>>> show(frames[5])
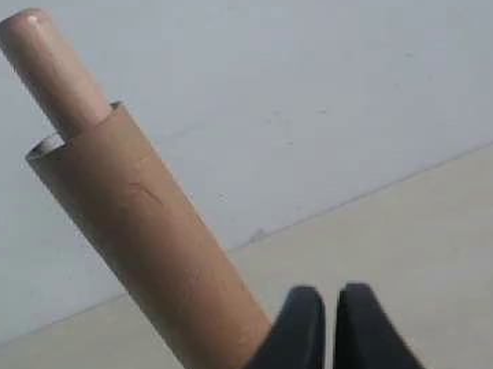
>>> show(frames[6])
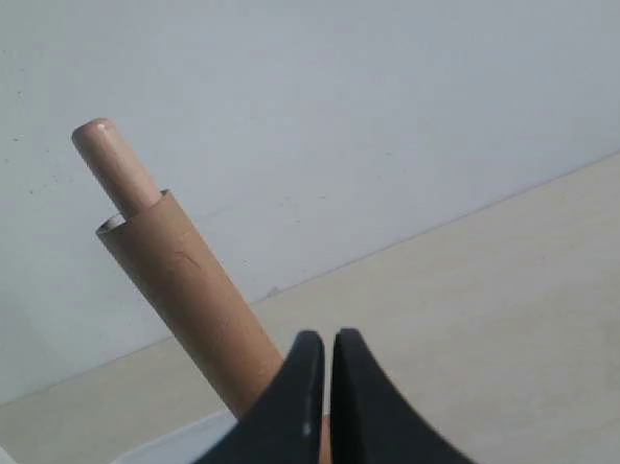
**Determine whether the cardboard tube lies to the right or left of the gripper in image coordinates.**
Left

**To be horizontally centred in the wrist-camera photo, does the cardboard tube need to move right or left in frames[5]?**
Right

